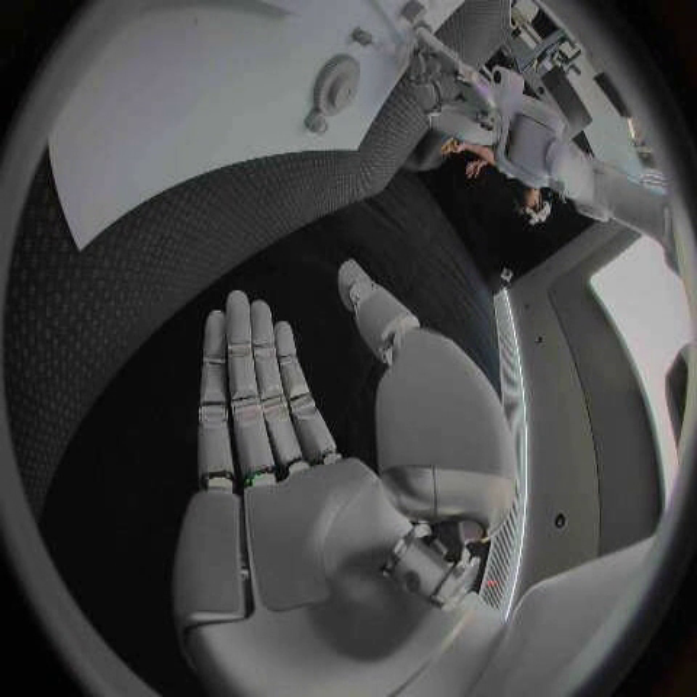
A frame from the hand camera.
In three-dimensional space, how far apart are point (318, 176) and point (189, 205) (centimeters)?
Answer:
Estimated: 22.1 cm.
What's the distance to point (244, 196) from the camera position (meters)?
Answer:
I'd say 0.182 m.
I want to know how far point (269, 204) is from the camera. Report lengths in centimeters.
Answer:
23.2 cm from the camera.
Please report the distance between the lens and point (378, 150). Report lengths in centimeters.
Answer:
The depth is 36.4 cm.
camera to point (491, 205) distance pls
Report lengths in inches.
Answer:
Looks like 80.0 in.
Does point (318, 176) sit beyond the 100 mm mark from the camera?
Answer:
yep
